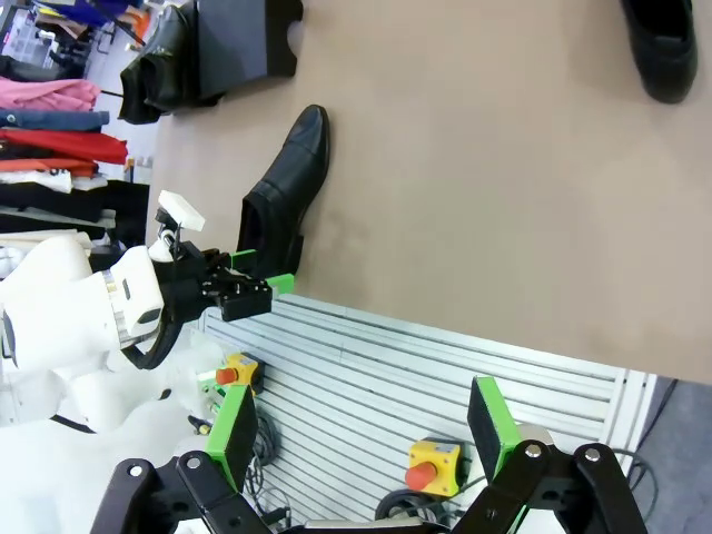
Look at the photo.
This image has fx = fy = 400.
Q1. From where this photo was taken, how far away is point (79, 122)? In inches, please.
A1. approx. 60.4 in

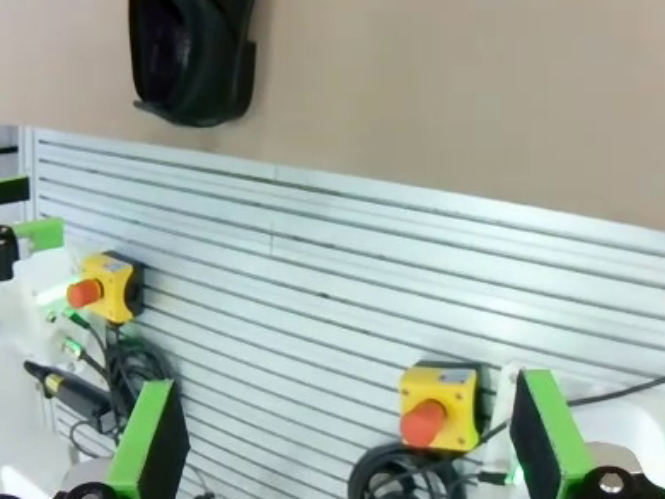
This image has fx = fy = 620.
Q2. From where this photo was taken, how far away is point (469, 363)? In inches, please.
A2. approx. 25.0 in

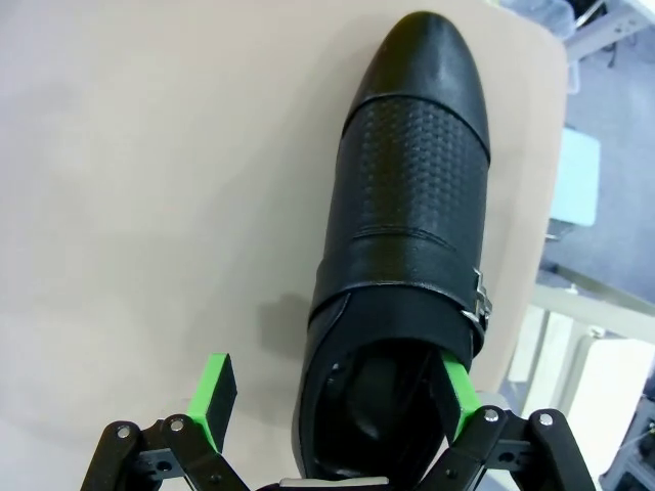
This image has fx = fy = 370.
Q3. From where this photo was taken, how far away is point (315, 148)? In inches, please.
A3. approx. 8.1 in

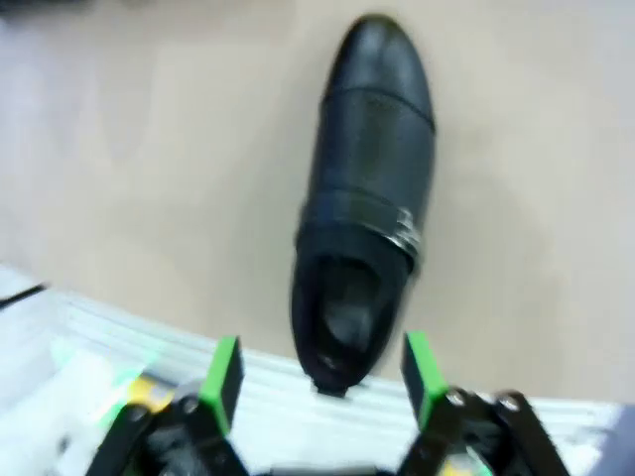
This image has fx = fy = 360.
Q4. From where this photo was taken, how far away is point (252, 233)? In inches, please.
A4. approx. 12.0 in

